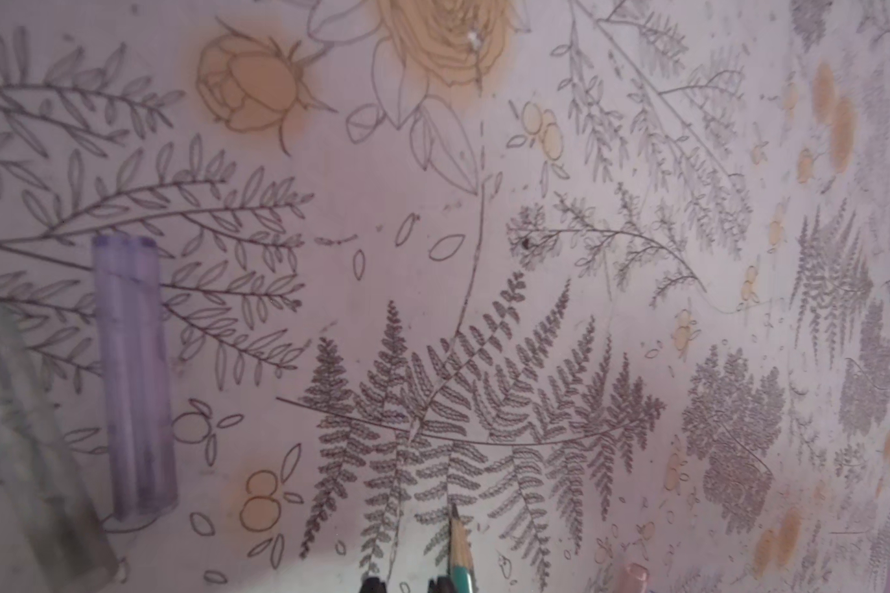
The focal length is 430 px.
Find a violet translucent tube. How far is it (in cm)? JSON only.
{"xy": [134, 381], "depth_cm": 7.8}
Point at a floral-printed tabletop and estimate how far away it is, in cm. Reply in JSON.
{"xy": [612, 144], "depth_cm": 14.1}
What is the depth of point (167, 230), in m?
0.08
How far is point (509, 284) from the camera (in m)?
0.12
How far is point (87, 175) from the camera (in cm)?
7.2
